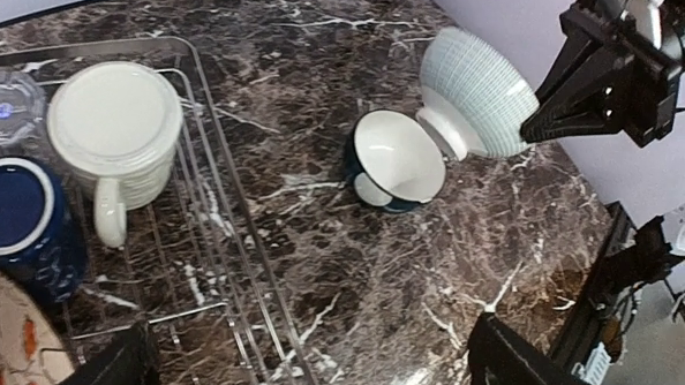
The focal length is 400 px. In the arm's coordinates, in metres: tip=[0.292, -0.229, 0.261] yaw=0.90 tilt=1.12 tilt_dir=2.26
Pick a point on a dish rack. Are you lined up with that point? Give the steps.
Dish rack: at (192, 273)
Where the gripper would land, going straight down: (199, 373)
Gap right in the picture: about -0.014 m
Gap up in the picture: about 0.088 m
Picture right, in the arm's axes = (cos(yaw), sin(yaw)) = (cos(0.90), sin(0.90)) = (0.622, 0.783)
Picture up, in the arm's axes = (-sin(yaw), cos(yaw)) = (-0.783, 0.622)
Move = gap right * picture right + gap up * picture up = -0.014 * (0.622, 0.783) + 0.088 * (-0.783, 0.622) = (-0.078, 0.044) m
New position = tip + move = (0.292, -0.229) + (-0.078, 0.044) = (0.214, -0.185) m
Length of the move = sqrt((-0.078)^2 + 0.044^2) = 0.090 m
Lined up (within 0.02 m)? 0.090 >= 0.02, so no
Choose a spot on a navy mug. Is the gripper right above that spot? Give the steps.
Navy mug: at (17, 227)
Where the gripper would land, going straight down: (199, 373)
Gap right in the picture: about -0.135 m
Gap up in the picture: about 0.060 m
Picture right, in the arm's axes = (cos(yaw), sin(yaw)) = (cos(0.90), sin(0.90)) = (0.622, 0.783)
Picture up, in the arm's axes = (-sin(yaw), cos(yaw)) = (-0.783, 0.622)
Move = gap right * picture right + gap up * picture up = -0.135 * (0.622, 0.783) + 0.060 * (-0.783, 0.622) = (-0.131, -0.068) m
New position = tip + move = (0.292, -0.229) + (-0.131, -0.068) = (0.161, -0.297) m
Length of the move = sqrt((-0.131)^2 + (-0.068)^2) = 0.148 m
Lined up (within 0.02 m)? 0.148 >= 0.02, so no
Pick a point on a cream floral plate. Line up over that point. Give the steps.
Cream floral plate: at (7, 356)
Where the gripper would land, going straight down: (199, 373)
Gap right in the picture: about -0.130 m
Gap up in the picture: about -0.018 m, ignoring height (the point only appears above the landing spot because of the viewpoint)
Picture right, in the arm's axes = (cos(yaw), sin(yaw)) = (cos(0.90), sin(0.90)) = (0.622, 0.783)
Picture up, in the arm's axes = (-sin(yaw), cos(yaw)) = (-0.783, 0.622)
Move = gap right * picture right + gap up * picture up = -0.130 * (0.622, 0.783) + (-0.018) * (-0.783, 0.622) = (-0.067, -0.113) m
New position = tip + move = (0.292, -0.229) + (-0.067, -0.113) = (0.225, -0.342) m
Length of the move = sqrt((-0.067)^2 + (-0.113)^2) = 0.131 m
Already lined up (within 0.02 m)? 0.131 >= 0.02, so no
